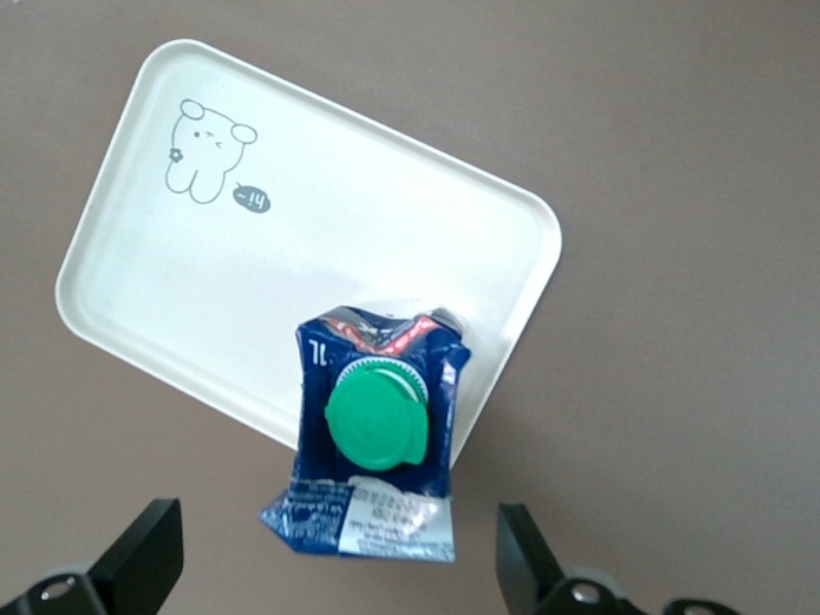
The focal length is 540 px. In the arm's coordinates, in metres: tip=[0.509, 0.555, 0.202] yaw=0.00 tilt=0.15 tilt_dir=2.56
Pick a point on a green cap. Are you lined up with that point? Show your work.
Green cap: pixel (378, 421)
Spot straight below the gripper: (365, 473)
Error right in the image ~ 0.006 m
Error up in the image ~ 0.021 m
Image right, in the arm's axes = (cos(yaw), sin(yaw)) = (cos(0.00), sin(0.00)) = (1.000, 0.000)
Image up, in the arm's axes = (-sin(yaw), cos(yaw)) = (0.000, 1.000)
Move = error right * image right + error up * image up = 0.006 * (1.000, 0.000) + 0.021 * (0.000, 1.000) = (0.006, 0.021) m
New position = tip + move = (0.509, 0.555) + (0.006, 0.021) = (0.515, 0.576) m
Distance to move = sqrt(0.006**2 + 0.021**2) = 0.022 m
Lined up (within 0.02 m)? 0.022 >= 0.02, so no
